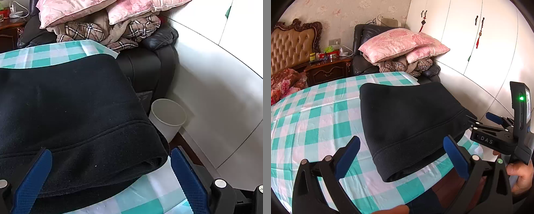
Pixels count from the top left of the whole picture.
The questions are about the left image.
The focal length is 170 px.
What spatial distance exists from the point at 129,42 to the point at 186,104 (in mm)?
530

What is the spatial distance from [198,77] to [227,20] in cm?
38.5

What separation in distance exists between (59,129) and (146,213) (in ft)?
0.530

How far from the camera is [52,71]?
0.267m

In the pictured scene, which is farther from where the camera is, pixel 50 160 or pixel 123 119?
pixel 123 119

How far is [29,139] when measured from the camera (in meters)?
0.166

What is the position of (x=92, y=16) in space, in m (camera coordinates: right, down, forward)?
(-0.189, -0.469, 0.758)

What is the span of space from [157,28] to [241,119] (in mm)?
679

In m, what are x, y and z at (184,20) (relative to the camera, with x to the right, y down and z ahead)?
(0.338, -0.525, 0.893)

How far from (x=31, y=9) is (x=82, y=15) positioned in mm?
649

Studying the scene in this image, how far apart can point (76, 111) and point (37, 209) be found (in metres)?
0.138

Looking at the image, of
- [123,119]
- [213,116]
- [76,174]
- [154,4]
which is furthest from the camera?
[213,116]

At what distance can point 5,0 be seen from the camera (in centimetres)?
90.9

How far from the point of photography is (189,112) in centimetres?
103.5

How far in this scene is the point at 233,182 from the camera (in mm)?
789

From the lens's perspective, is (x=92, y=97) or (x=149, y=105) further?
(x=149, y=105)

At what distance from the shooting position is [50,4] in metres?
0.599

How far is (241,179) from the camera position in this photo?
73.4cm

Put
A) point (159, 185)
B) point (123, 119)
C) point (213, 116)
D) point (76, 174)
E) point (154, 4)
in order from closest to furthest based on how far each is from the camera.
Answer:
point (76, 174) → point (123, 119) → point (159, 185) → point (154, 4) → point (213, 116)

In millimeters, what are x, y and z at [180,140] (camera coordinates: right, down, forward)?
(346, 229, 1112)

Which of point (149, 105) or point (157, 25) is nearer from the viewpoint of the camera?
point (157, 25)

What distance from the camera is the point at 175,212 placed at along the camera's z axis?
0.205 metres

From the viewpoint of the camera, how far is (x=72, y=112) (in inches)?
8.31
